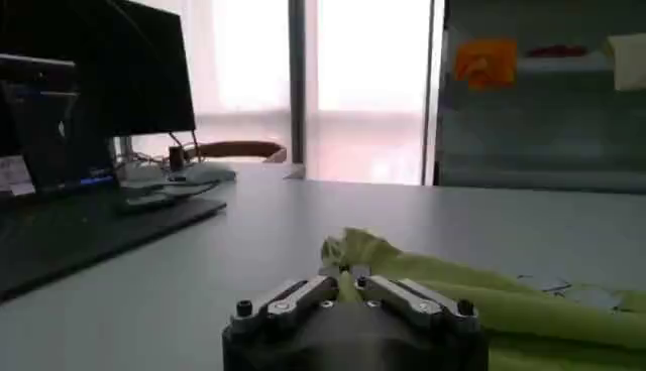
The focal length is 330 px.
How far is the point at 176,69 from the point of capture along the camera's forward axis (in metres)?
0.92

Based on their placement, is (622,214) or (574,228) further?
(622,214)

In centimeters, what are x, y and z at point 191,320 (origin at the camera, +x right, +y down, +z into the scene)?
(-9.5, 9.3, 23.7)

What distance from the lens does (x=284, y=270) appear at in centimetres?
31.2

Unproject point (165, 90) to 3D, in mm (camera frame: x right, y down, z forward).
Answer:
(-431, -269, 897)

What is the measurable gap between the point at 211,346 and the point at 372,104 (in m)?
1.67

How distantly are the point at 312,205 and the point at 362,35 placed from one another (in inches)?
56.88

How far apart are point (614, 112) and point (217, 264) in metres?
1.66

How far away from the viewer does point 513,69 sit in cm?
104.5

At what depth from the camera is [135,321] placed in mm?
236

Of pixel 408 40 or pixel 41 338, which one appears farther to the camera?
pixel 408 40

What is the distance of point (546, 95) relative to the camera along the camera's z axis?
4.485ft

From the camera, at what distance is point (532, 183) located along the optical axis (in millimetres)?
1094

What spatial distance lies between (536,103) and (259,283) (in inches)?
59.56

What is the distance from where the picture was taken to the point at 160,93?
2.902 feet

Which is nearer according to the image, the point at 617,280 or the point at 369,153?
the point at 617,280

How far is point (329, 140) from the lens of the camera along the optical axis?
1.87 m

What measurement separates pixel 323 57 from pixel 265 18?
15.82 inches

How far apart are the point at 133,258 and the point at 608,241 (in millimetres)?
516

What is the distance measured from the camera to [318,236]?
395 mm

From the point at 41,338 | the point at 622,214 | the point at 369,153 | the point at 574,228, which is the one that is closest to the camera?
the point at 41,338

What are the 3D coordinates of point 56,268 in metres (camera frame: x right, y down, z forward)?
(-0.241, 0.071, 0.297)

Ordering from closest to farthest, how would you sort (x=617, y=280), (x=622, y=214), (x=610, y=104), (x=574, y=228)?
(x=617, y=280)
(x=574, y=228)
(x=622, y=214)
(x=610, y=104)
